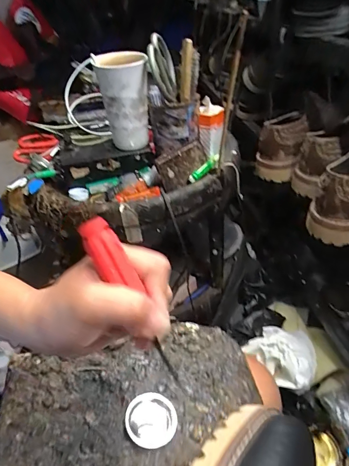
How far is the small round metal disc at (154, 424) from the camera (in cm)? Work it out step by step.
Edges: (150, 392), (150, 449)
Real size: about 5.4 cm
Size in pixels = 449 - 392 = 57 px
Focal length: about 350 px
Distance = focal length * real size / size in pixels = 350 * 5.4 / 57 = 33.2 cm
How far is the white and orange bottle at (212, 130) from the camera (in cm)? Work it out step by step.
Edges: (214, 104), (208, 157)
Real size: about 9.2 cm
Size in pixels = sqrt((214 - 208)^2 + (157 - 104)^2) = 53 px
Distance = focal length * real size / size in pixels = 350 * 9.2 / 53 = 60.8 cm
